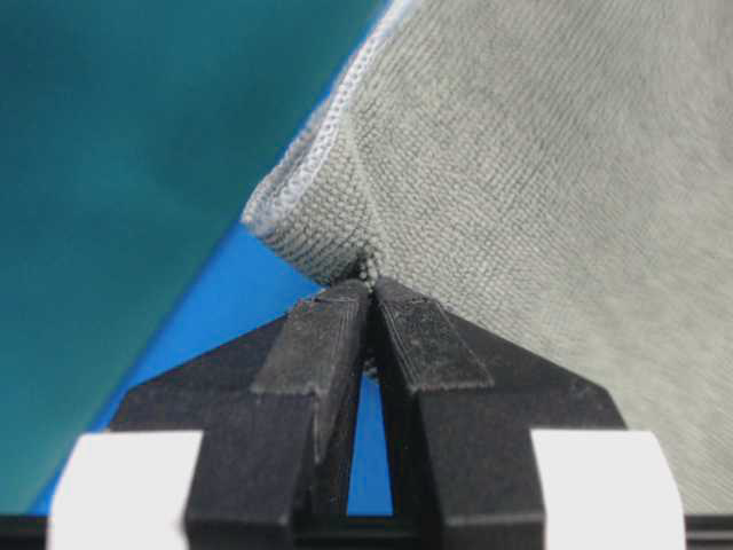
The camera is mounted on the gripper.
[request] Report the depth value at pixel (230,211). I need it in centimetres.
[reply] Roughly 25.3 cm.
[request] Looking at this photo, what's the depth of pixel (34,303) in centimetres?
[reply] I'd say 22.9 cm.
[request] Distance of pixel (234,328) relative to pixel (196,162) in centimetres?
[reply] ~5.9 cm
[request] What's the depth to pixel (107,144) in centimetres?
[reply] Looks like 23.2 cm.
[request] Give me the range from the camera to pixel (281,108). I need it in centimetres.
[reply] Close to 26.2 cm.
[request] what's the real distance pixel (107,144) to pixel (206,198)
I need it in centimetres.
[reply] Roughly 3.7 cm in a straight line.
